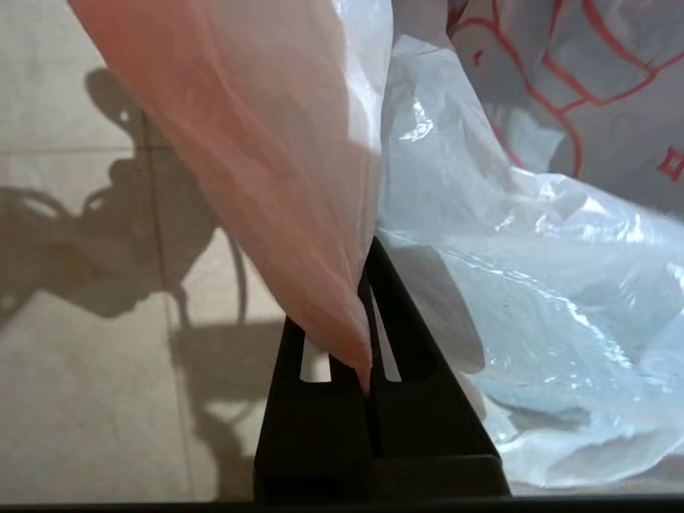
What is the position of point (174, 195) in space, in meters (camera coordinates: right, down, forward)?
(-0.138, -0.050, 0.370)

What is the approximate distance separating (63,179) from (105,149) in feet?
0.134

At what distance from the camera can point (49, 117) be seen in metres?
0.329

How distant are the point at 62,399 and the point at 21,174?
205 millimetres

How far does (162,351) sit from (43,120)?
0.215 m

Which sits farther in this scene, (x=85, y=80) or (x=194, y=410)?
(x=194, y=410)

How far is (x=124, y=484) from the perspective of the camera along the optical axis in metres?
0.441

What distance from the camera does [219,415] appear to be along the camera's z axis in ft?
1.463

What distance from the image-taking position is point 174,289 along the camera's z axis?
39.4cm

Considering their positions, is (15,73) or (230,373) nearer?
(15,73)

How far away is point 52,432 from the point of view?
40.4cm

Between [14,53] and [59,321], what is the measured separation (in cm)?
21.2

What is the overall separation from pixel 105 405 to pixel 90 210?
0.613 feet

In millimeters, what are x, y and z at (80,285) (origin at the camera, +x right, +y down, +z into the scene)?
(-221, 24, 370)

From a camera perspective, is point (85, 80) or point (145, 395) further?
point (145, 395)

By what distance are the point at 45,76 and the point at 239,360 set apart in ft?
0.933

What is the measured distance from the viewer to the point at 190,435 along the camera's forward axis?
0.445 metres

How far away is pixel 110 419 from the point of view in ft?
1.368

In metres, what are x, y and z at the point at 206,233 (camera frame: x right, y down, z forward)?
(-0.117, -0.020, 0.387)

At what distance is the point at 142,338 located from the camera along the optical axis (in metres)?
0.400

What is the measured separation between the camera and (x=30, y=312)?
36.6 cm
